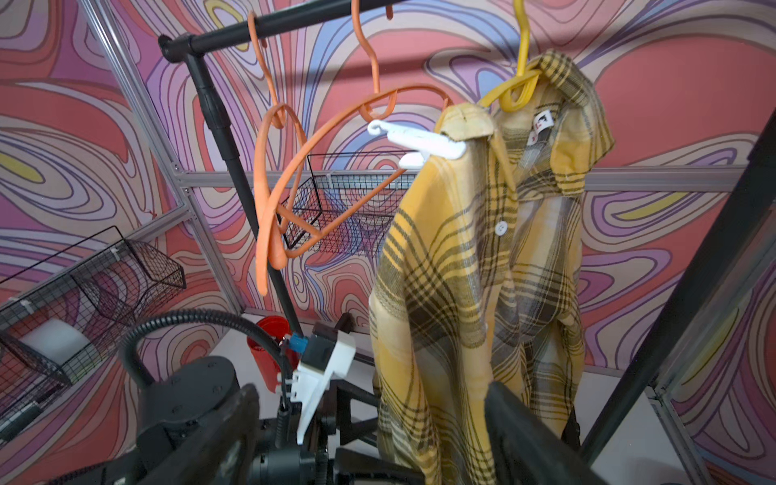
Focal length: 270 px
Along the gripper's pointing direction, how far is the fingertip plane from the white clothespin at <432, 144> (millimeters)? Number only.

128

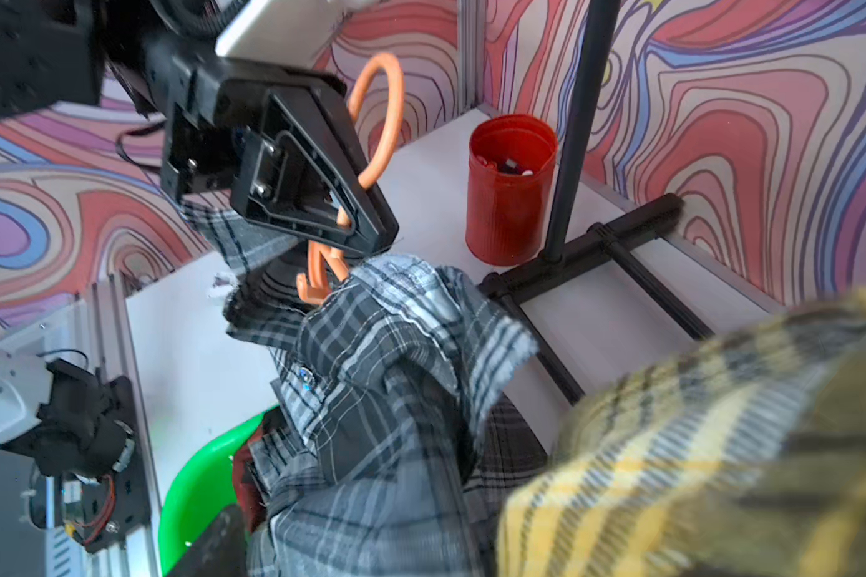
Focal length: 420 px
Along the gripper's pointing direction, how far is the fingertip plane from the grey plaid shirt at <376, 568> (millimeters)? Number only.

24

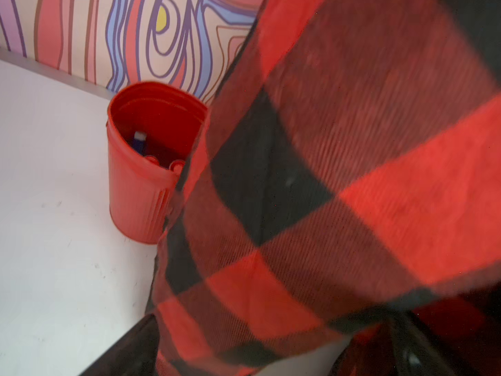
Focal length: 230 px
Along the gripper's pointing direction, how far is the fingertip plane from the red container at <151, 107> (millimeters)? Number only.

205

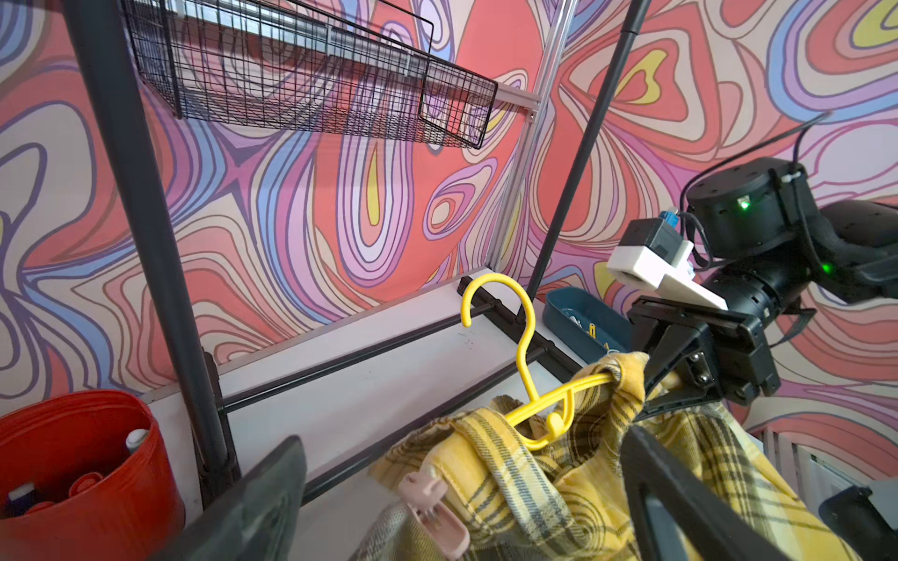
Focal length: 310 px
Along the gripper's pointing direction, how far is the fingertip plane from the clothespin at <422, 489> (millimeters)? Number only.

32

